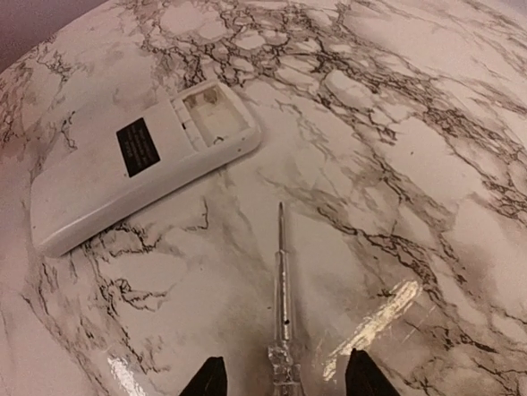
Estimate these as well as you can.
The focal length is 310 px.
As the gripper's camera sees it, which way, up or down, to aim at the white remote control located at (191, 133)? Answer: up
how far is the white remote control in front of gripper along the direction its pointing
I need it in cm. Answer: 8.4
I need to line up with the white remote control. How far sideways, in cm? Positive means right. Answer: -4.5
